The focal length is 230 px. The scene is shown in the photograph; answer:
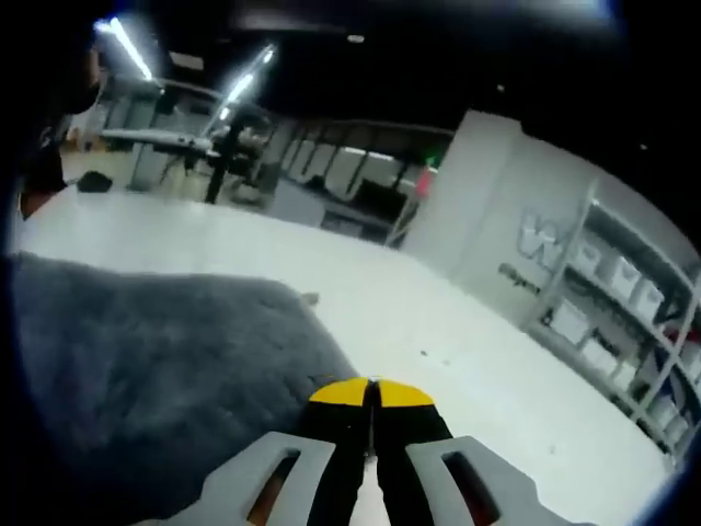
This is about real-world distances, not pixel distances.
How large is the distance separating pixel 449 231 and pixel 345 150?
2.93 m

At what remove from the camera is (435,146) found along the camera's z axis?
310.2cm

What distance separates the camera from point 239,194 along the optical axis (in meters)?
3.46

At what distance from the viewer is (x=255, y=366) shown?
10.0 centimetres

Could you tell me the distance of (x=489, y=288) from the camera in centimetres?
220.6

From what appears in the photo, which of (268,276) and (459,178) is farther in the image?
(459,178)

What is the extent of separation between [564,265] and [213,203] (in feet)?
6.70

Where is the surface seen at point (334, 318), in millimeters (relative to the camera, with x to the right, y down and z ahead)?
(-36, 54, 271)

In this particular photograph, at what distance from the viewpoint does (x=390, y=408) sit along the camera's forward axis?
0.07m

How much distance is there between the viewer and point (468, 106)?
7.535ft

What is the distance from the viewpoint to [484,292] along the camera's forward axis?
2.23 m

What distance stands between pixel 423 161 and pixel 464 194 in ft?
4.48

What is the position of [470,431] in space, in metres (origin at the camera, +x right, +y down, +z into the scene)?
(0.102, 0.153, 0.169)

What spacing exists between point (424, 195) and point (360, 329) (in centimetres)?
250.2

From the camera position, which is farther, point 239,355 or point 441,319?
point 441,319

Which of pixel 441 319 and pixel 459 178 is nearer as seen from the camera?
pixel 441 319

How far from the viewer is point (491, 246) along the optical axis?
2188mm
